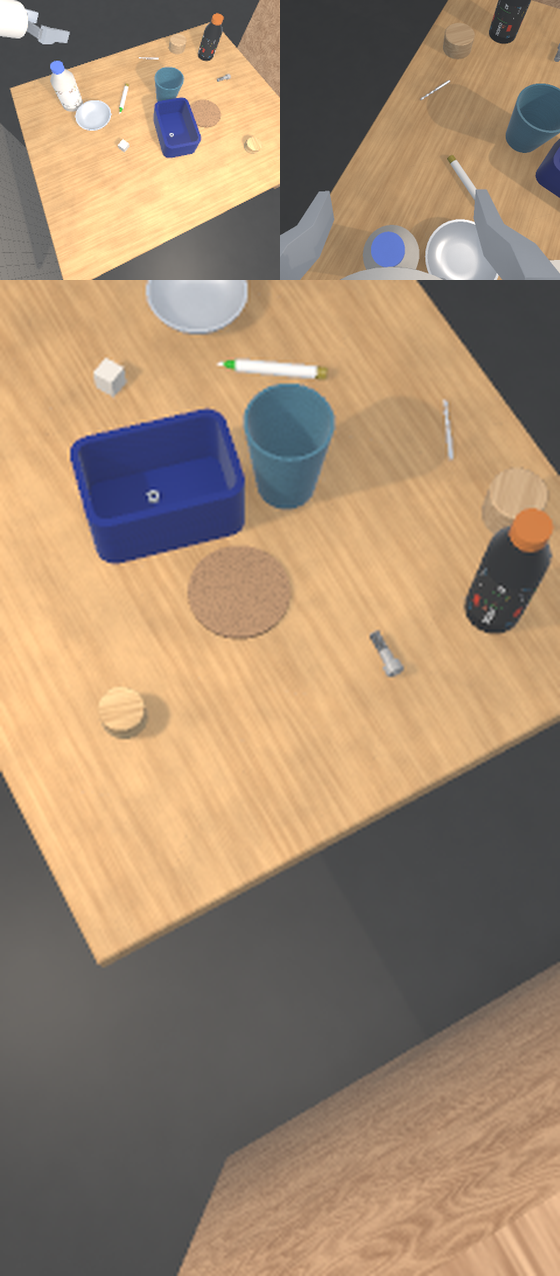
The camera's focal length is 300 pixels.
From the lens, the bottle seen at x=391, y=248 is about 260 mm away.
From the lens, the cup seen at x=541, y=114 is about 458 mm away.
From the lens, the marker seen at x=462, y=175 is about 440 mm away.
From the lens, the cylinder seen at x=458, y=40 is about 520 mm away.
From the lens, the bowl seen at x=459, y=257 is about 398 mm away.
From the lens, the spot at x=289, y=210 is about 1033 mm away.
